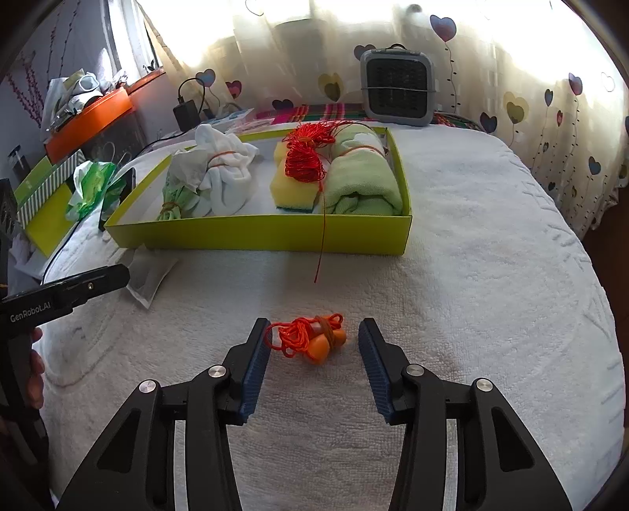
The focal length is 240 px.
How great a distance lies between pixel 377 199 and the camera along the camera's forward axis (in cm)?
14.3

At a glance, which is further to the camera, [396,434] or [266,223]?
[266,223]

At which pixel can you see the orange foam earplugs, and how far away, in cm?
[318, 342], 10.8 cm

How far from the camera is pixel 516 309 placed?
112 millimetres

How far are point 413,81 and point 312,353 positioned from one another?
382mm

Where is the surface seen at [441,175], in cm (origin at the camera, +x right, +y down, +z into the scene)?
(12.9, -8.8, 20.6)

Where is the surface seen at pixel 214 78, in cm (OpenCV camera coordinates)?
(-21.5, -40.7, 38.1)

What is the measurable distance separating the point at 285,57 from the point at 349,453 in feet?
1.90

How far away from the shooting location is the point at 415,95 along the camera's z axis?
10.93 inches

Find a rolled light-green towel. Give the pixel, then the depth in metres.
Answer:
[365,184], 0.136 metres

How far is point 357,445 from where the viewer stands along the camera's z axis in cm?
8.7

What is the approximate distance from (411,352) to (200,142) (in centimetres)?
21.8

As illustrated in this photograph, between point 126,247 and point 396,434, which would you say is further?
point 126,247

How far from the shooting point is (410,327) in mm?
121

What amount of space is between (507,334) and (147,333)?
0.779 feet

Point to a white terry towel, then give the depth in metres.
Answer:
(472, 275), 0.134 metres

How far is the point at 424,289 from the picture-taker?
0.441ft

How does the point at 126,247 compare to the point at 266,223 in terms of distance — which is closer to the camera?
the point at 266,223

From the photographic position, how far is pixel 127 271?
0.15 meters

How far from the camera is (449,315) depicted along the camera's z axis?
12.1cm

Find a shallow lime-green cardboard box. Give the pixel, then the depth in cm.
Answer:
[259, 232], 15.2 cm
